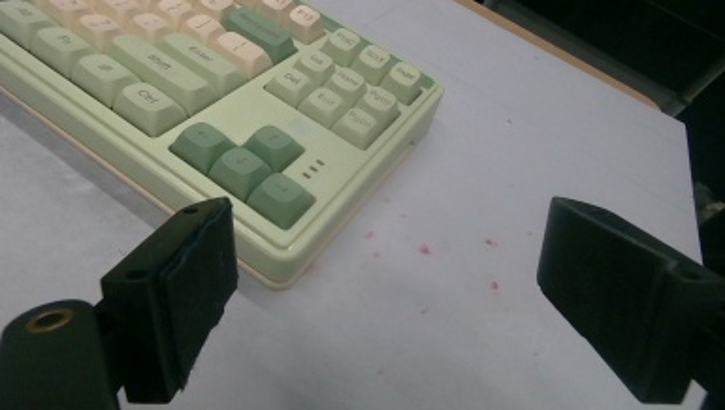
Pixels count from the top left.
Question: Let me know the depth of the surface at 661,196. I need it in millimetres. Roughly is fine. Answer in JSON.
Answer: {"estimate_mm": 303}

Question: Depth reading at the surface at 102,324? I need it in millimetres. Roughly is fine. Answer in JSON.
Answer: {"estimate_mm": 64}

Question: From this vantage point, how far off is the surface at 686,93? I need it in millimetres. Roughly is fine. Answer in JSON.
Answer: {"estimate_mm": 1404}

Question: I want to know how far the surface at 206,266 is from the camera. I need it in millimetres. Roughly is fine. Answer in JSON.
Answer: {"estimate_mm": 81}

